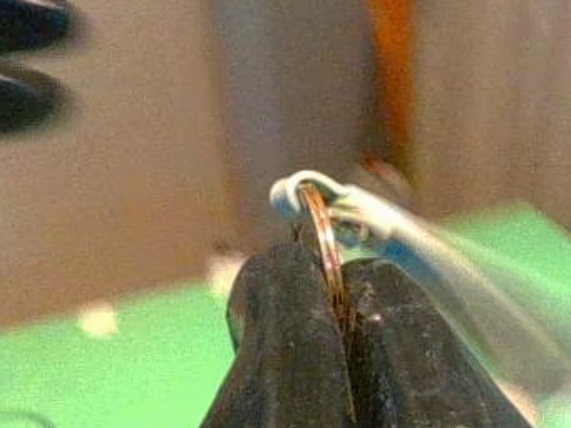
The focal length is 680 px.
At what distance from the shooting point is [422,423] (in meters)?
0.062

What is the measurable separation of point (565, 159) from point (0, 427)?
0.729m

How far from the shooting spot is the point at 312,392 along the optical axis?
0.213 ft

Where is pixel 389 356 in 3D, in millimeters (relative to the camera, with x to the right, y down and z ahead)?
(11, 15, 70)

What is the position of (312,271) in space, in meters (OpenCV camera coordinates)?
(0.003, 0.007, 0.088)

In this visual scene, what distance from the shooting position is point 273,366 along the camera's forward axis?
0.222 feet

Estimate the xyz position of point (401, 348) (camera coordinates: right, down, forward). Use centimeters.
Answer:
(1.2, 1.4, 7.0)

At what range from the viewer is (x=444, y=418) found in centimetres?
6.2

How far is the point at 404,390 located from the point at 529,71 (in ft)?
2.962

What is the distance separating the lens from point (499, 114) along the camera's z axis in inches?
37.71

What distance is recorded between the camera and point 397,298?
3.13 inches

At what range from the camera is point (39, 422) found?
545 mm

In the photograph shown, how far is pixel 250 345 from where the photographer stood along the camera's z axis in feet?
0.240

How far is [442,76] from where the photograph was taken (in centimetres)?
104.7
